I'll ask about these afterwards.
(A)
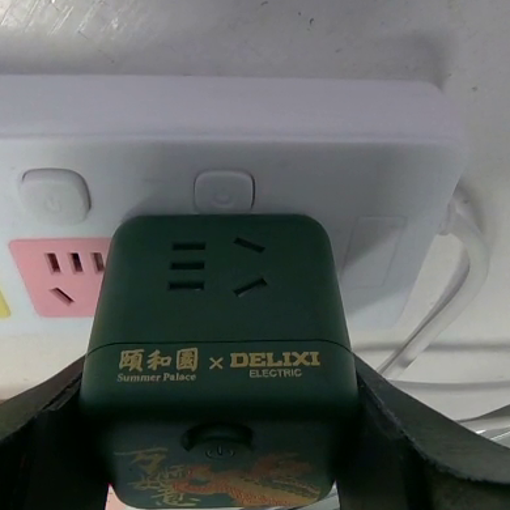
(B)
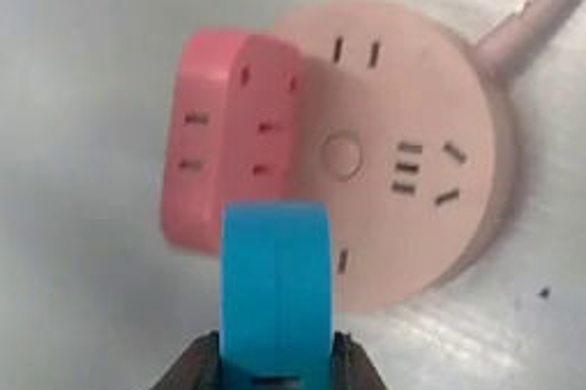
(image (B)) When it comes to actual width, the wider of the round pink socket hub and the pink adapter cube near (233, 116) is the round pink socket hub.
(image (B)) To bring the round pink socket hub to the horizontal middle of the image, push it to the left.
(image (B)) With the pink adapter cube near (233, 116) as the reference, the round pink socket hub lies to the right in the picture.
